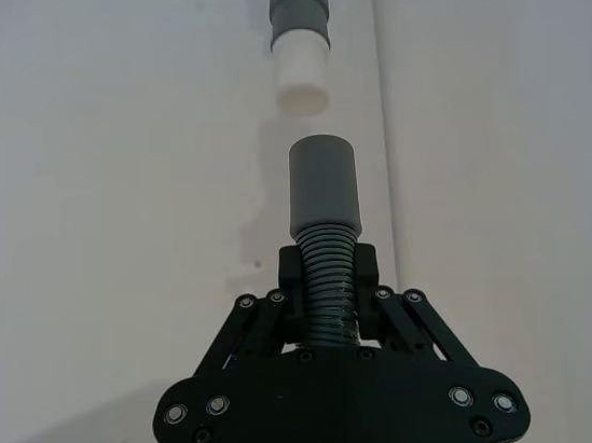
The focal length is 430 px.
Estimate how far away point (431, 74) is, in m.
0.422
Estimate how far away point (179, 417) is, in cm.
10.0
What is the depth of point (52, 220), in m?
0.313
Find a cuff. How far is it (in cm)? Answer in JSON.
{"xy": [322, 184], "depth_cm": 17.3}
